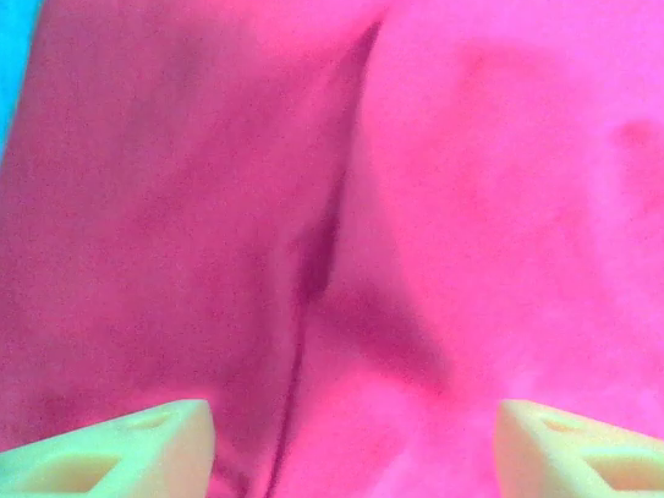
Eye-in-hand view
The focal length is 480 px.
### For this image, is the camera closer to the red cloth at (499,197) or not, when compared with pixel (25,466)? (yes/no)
no

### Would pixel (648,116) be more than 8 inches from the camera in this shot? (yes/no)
no

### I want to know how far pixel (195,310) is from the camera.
The distance from the camera to pixel (195,310) is 4.8 inches.

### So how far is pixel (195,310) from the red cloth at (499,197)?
As the crow flies, pixel (195,310) to the red cloth at (499,197) is 3.5 inches.

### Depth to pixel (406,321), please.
Pixel (406,321) lies at roughly 5.2 inches from the camera.

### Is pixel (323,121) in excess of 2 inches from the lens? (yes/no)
yes

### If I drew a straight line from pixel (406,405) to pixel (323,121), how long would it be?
Measured in 3D, the distance from pixel (406,405) to pixel (323,121) is 3.2 inches.

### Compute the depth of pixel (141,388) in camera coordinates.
The distance between the camera and pixel (141,388) comes out to 4.8 inches.

